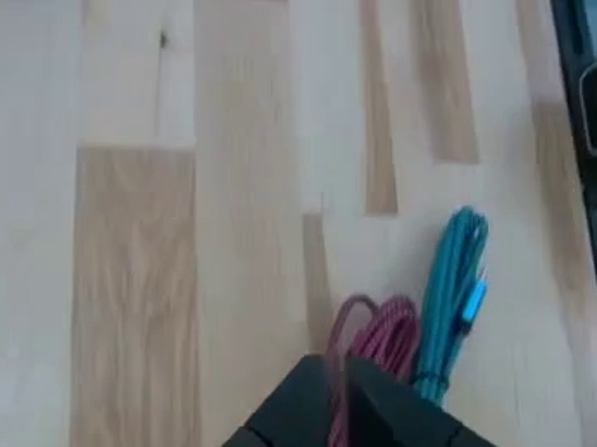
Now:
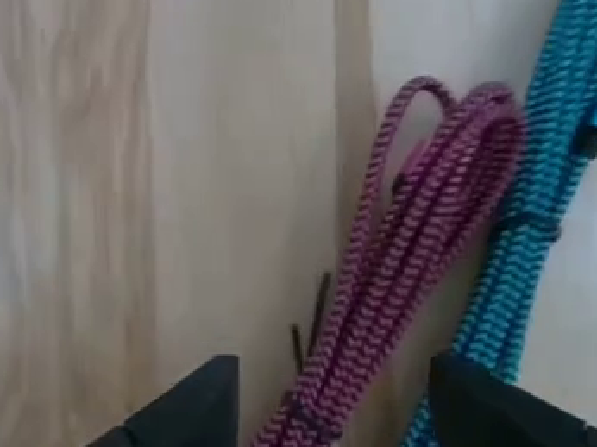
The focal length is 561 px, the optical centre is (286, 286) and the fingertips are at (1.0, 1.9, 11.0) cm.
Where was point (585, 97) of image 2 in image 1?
[454, 304]
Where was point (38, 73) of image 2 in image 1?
[135, 302]
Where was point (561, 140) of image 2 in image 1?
[444, 326]
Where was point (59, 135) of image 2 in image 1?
[145, 337]
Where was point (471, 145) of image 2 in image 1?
[389, 330]
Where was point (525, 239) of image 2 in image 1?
[428, 387]
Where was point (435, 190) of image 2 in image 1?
[368, 363]
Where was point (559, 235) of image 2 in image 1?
[449, 385]
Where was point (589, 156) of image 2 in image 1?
[462, 336]
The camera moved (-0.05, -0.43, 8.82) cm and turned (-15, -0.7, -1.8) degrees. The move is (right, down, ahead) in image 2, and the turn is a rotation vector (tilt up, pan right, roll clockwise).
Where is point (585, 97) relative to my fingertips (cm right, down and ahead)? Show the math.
Match in image 1: (454, 304)
Lens distortion: small
Corrected for the turn = (454, 304) rotated by (15, 0.7, 1.8) degrees = (468, 160)
Parallax in x = 468 - 585 = -117 px
Pixels from centre = 468 - 286 = 182 px
Depth = (focal length · move right - pixels from centre · move ahead) / parallax = (561 · (-0.05) - 182 · 8.82) / (-117) = (-28.05 - 1605.24) / (-117) = -1633.29 / (-117) = 14.0 cm
Right of the camera = (x - centre x) · depth / focal length = (585 - 286) · 14.0 / 561 = 7.5 cm
Down from the camera = (y - centre y) · depth / focal length = (97 - 286) · 14.0 / 561 = -4.7 cm
From the fingertips = (right, down, depth) - fingertips = (7.5, -4.7, 14.0) - (1.0, 1.9, 11.0) = (6.5, -6.6, 3.0) cm
Between the fingers? no
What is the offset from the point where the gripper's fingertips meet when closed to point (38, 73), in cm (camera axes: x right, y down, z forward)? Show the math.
Match in image 1: (135, 302)
Lens distortion: small
Corrected for the turn = (135, 302) rotated by (15, 0.7, 1.8) degrees = (140, 148)
Parallax in x = 140 - 38 = 102 px
Pixels from centre = 140 - 286 = -146 px
Depth = (focal length · move right - pixels from centre · move ahead) / parallax = (561 · (-0.05) - (-146) · 8.82) / 102 = (-28.05 - (-1287.72)) / 102 = 1259.67 / 102 = 12.3 cm
Right of the camera = (x - centre x) · depth / focal length = (38 - 286) · 12.3 / 561 = -5.4 cm
Down from the camera = (y - centre y) · depth / focal length = (73 - 286) · 12.3 / 561 = -4.7 cm
From the fingertips = (right, down, depth) - fingertips = (-5.4, -4.7, 12.3) - (1.0, 1.9, 11.0) = (-6.4, -6.6, 1.3) cm
Between the fingers? no
